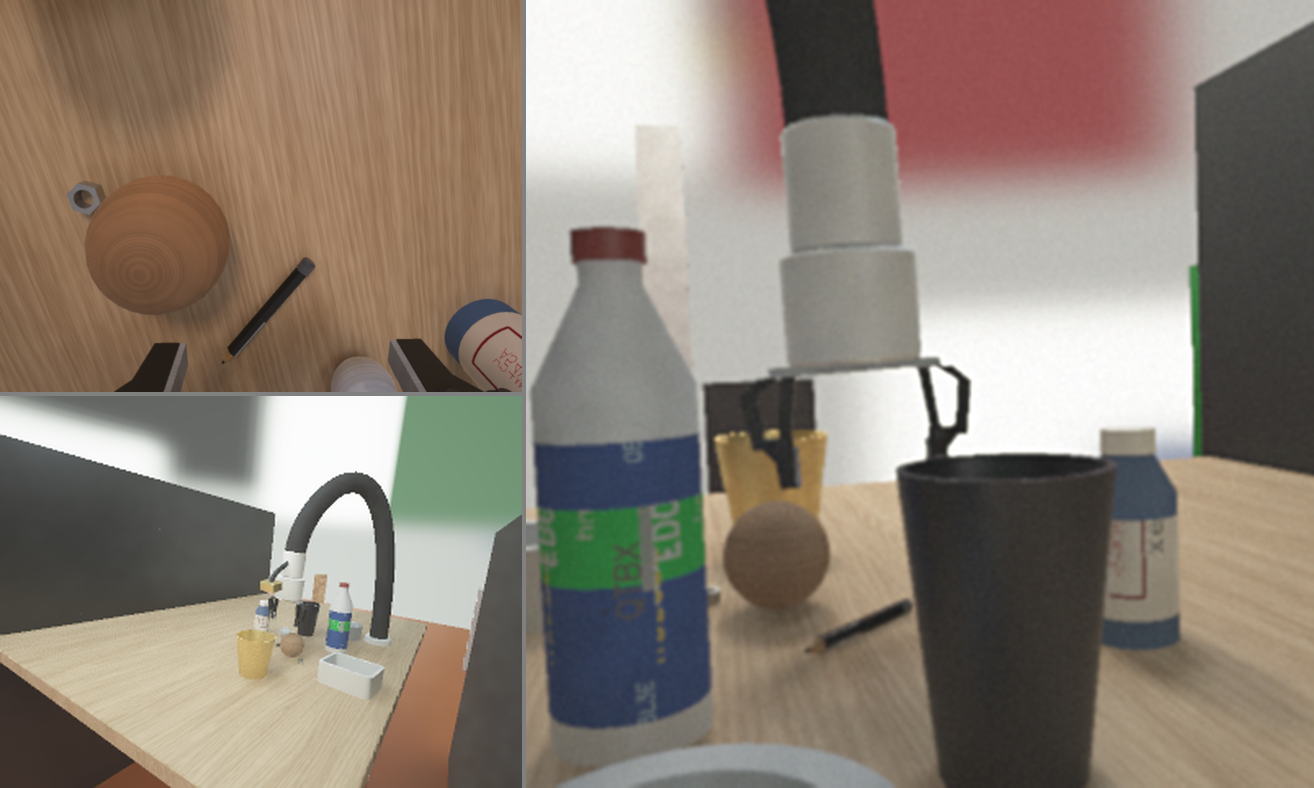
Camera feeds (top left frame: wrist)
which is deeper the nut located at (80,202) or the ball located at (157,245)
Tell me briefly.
The nut is deeper.

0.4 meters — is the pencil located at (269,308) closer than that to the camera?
Yep.

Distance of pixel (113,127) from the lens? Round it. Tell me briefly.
Around 0.17 meters.

